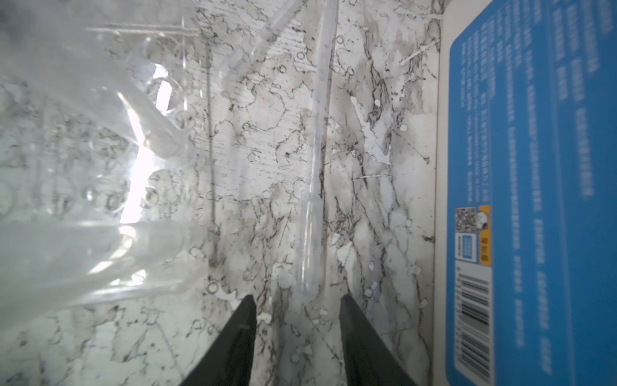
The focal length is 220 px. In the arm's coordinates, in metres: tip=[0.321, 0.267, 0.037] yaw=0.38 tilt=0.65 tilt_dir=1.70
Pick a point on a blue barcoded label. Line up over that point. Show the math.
Blue barcoded label: at (532, 298)
Going straight down, the gripper lands at: (288, 290)
Offset right in the picture ≈ 0.077 m
Offset up in the picture ≈ 0.010 m, after correcting for the viewing angle (in raw pixels, the point is below the landing spot)
Picture right, in the arm's axes = (cos(yaw), sin(yaw)) = (cos(0.38), sin(0.38)) = (0.929, 0.371)
Picture up, in the arm's axes = (-sin(yaw), cos(yaw)) = (-0.371, 0.929)
Move = offset right * picture right + offset up * picture up = 0.077 * (0.929, 0.371) + 0.010 * (-0.371, 0.929) = (0.068, 0.038) m
Target = tip + move = (0.321, 0.267) + (0.068, 0.038) = (0.389, 0.305) m
Distance to move = sqrt(0.068^2 + 0.038^2) = 0.078 m
Lined up before the move (within 0.02 m)? 0.078 >= 0.02, so no
